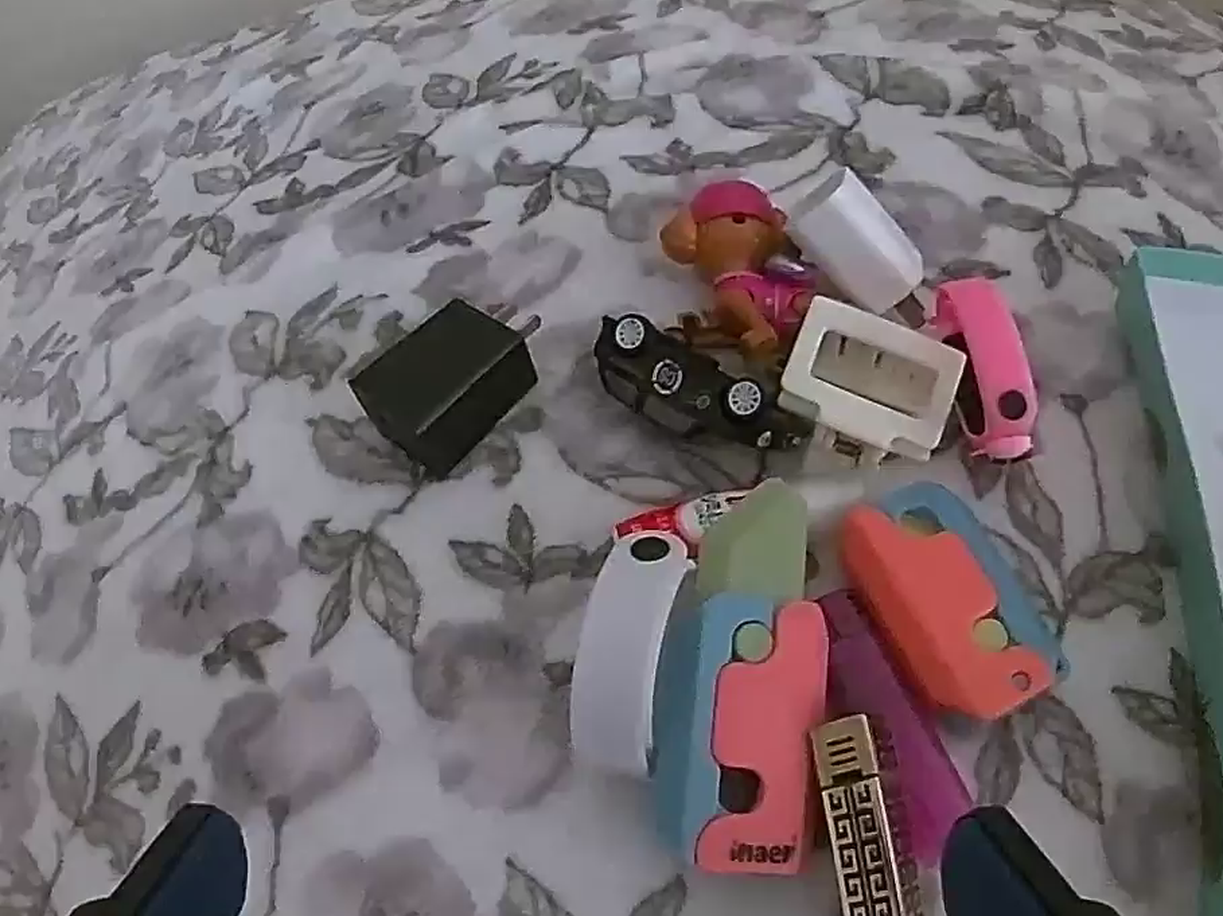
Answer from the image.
Always grabbing the leftmost remaining item in view, which of the black charger or the purple comb gets picked second?
A) the purple comb
B) the black charger

A)

Tearing strips off a print of this image starting at its top, which of the gold patterned bar or the black charger is torn away first?
A) the black charger
B) the gold patterned bar

A)

If the orange-and-blue cutter located at (x=955, y=607) tows the black charger behind it, which way is the pair heading in the image, left or right?
A) right
B) left

A)

After a quarter turn clockwise of the image, which of the gold patterned bar or the pink-and-blue cutter located at (x=740, y=728) lies closer to the left edge?
A) the gold patterned bar
B) the pink-and-blue cutter

A)

To move the gold patterned bar closer to the middle of the picture, which way would it have to go, right or left?
A) left
B) right

A)

